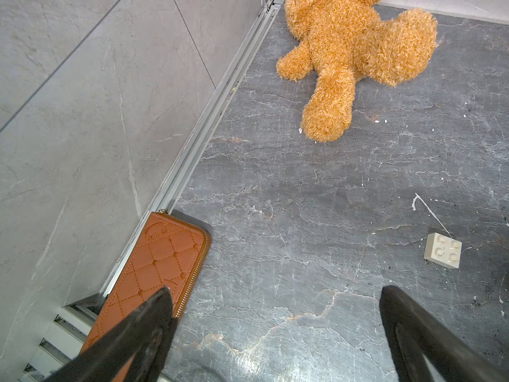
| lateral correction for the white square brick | right |
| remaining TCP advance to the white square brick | 14 cm |
